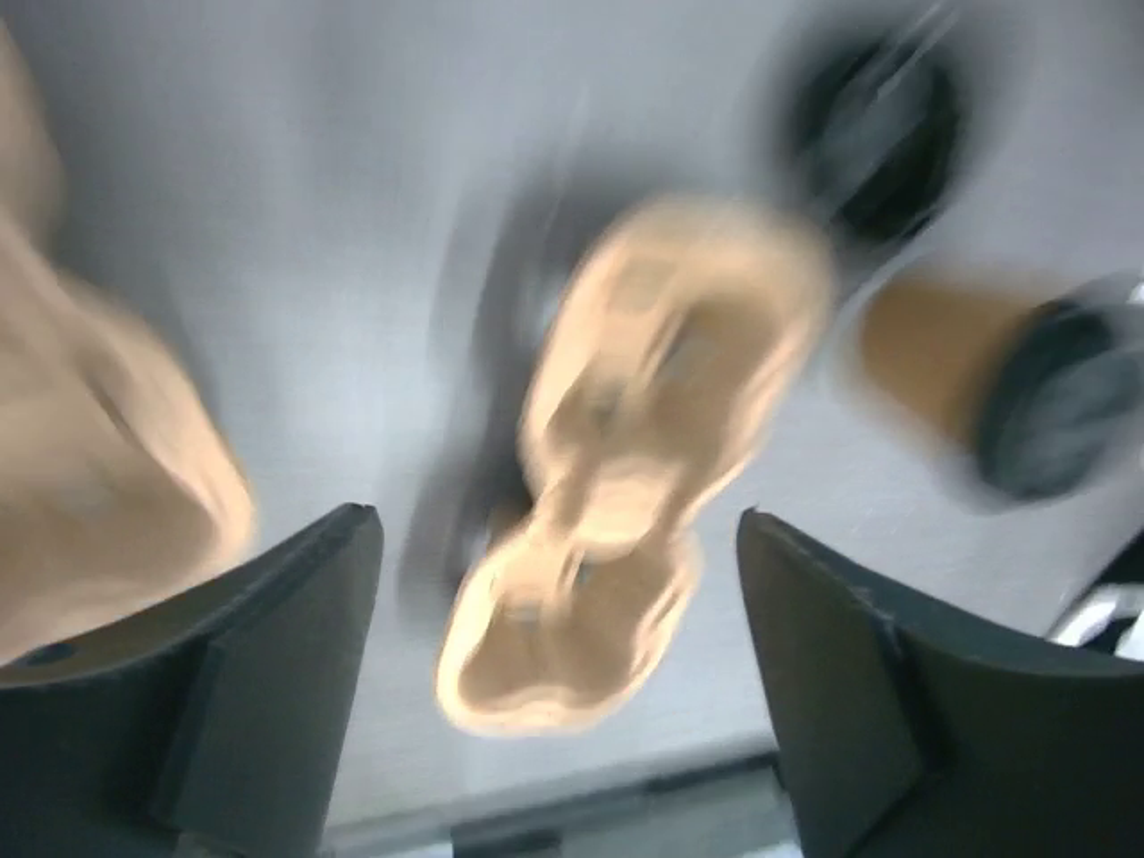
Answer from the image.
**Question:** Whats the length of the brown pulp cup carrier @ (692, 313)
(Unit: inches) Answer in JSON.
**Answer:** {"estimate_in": 9.7}

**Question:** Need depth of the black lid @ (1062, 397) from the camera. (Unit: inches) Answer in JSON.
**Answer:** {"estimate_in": 10.5}

